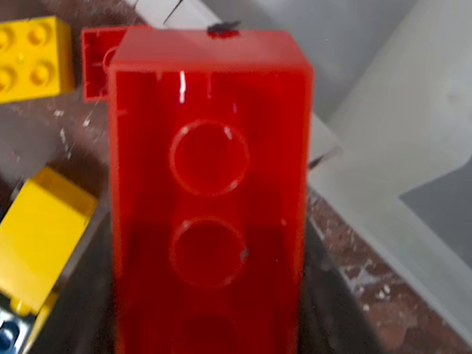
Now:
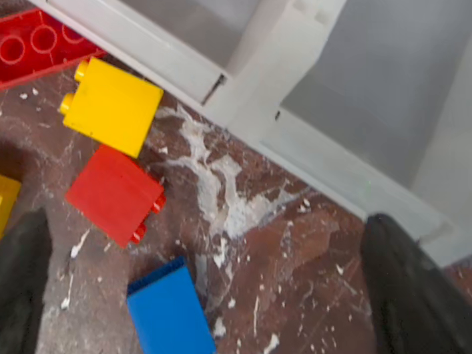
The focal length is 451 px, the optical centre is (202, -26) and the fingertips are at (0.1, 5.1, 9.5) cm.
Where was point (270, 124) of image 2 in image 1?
[381, 210]
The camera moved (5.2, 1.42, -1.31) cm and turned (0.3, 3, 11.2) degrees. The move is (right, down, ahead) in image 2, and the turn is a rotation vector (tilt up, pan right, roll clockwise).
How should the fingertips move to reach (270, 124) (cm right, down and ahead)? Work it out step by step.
In image 1: (381, 210)
Lens distortion: small
With the camera's turn undone = (381, 210) rotated by (-0.3, -3, -11.2) degrees = (396, 172)
Disparity in x = 396 - 270 = 126 px
Pixels from centre = 396 - 202 = 194 px
Depth = (focal length · move right - pixels from centre · move ahead) / disparity = (451 · 5.2 - 194 · (-1.31)) / 126 = (2345.2 - (-254.14)) / 126 = 2599.34 / 126 = 20.6 cm
Right of the camera ≈ 3.1 cm
Down from the camera ≈ 6.4 cm
From the fingertips = (right, down, depth) - fingertips = (3.1, 6.4, 20.6) - (0.1, 5.1, 9.5) = (3.0, 1.3, 11.1) cm
Between the fingers? no
